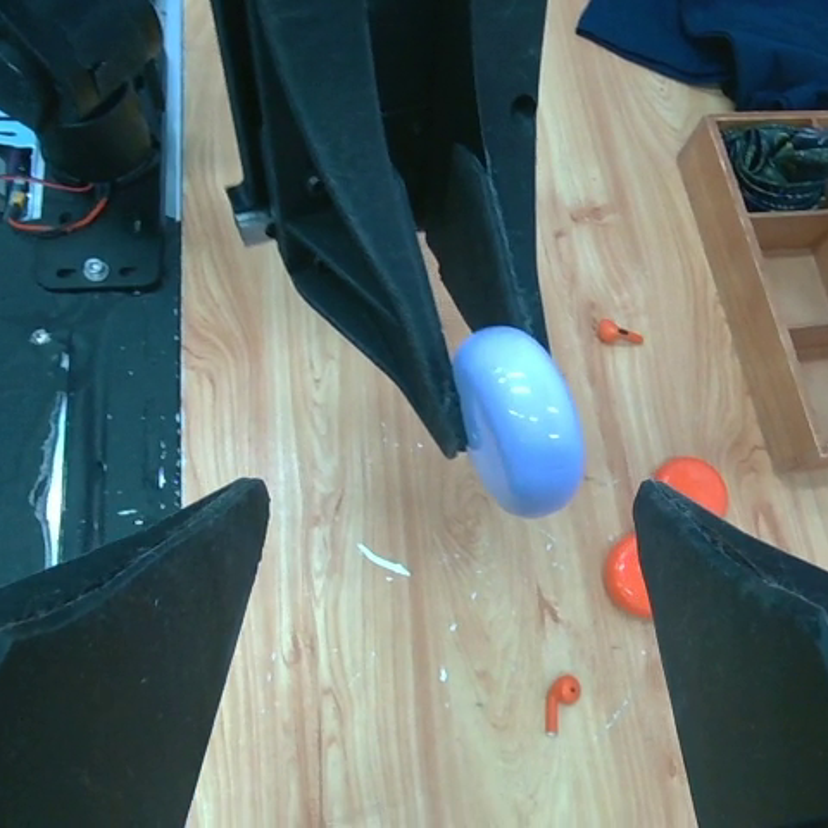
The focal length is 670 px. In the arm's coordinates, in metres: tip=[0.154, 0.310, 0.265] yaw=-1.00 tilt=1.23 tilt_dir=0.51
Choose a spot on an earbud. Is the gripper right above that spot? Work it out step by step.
Earbud: pixel (564, 690)
Spot straight below the gripper: (381, 598)
Error right in the picture ≈ 0.104 m
Error up in the picture ≈ -0.049 m
Picture right, in the arm's axes = (cos(yaw), sin(yaw)) = (cos(-1.00), sin(-1.00)) = (0.540, -0.841)
Picture up, in the arm's axes = (-sin(yaw), cos(yaw)) = (0.841, 0.540)
Move = error right × picture right + error up × picture up = 0.104 × (0.540, -0.841) + (-0.049) × (0.841, 0.540) = (0.015, -0.114) m
Goal = tip + move = (0.154, 0.310) + (0.015, -0.114) = (0.169, 0.196) m
Distance to move = √(0.015² + (-0.114)²) = 0.115 m
Lined up (within 0.02 m)? 0.115 ≥ 0.02, so no
